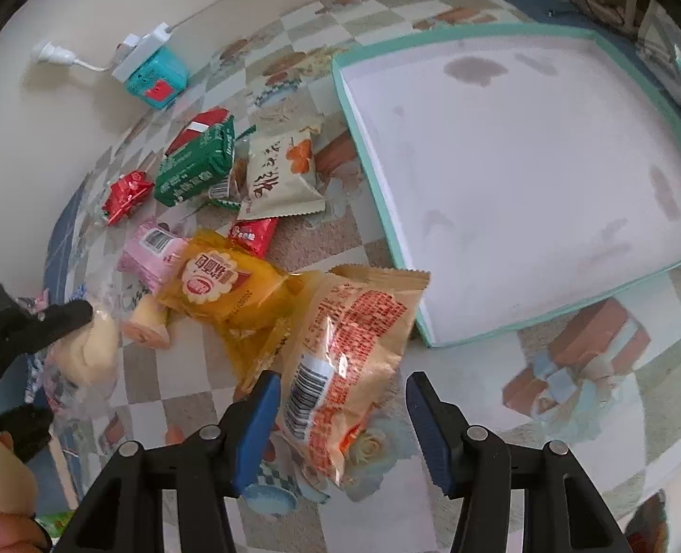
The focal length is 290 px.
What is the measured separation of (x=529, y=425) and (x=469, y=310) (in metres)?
0.07

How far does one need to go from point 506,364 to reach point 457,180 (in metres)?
0.11

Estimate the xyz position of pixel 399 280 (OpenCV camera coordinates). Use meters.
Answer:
(0.024, 0.001, 0.117)

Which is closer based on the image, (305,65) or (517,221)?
(517,221)

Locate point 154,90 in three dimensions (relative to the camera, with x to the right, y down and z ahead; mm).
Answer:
(-293, -306, 320)

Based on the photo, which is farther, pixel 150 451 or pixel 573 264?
pixel 573 264

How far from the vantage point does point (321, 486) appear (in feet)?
0.44

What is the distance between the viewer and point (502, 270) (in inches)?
5.41

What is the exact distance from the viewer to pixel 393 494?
12.1cm

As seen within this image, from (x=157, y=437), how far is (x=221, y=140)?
0.828ft

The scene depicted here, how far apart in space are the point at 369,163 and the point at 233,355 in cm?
13.5

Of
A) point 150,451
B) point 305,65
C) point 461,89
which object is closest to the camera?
point 150,451

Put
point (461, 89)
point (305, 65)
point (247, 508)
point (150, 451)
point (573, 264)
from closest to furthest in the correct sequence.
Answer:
point (150, 451), point (573, 264), point (247, 508), point (461, 89), point (305, 65)

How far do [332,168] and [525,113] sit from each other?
14.9 centimetres

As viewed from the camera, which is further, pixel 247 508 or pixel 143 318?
pixel 143 318

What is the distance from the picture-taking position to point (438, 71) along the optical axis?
18.6cm

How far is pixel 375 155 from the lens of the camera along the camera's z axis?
0.18 m

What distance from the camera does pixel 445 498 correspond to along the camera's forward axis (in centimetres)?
11.1

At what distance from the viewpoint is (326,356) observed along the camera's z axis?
10.9 cm

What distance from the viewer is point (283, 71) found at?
25.5 centimetres

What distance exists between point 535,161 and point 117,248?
42.5cm

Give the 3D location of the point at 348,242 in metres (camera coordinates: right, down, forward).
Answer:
(0.005, -0.021, 0.174)

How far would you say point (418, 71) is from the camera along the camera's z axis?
0.629ft
